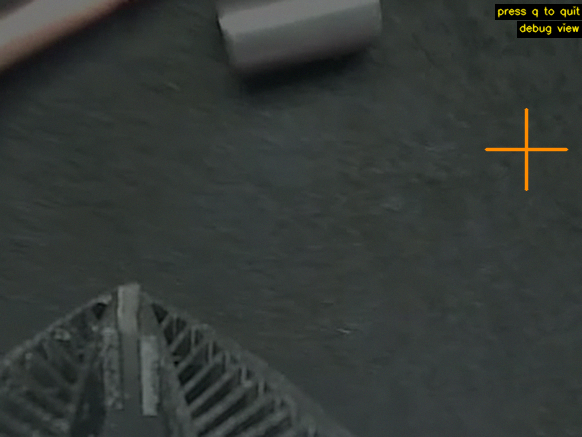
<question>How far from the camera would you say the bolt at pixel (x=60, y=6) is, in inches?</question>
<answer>6.7 inches</answer>
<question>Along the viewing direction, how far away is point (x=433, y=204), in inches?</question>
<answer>7.5 inches</answer>
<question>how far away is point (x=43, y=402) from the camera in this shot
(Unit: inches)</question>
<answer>3.9 inches</answer>
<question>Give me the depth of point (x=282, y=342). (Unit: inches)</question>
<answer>7.7 inches</answer>
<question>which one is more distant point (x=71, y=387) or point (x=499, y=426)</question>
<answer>point (x=499, y=426)</answer>
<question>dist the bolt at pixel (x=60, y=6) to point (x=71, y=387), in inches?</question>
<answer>4.0 inches</answer>
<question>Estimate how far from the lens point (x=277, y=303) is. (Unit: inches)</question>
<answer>7.6 inches</answer>
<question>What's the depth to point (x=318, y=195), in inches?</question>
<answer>7.4 inches</answer>
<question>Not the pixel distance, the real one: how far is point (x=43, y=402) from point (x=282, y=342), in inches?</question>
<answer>4.0 inches</answer>
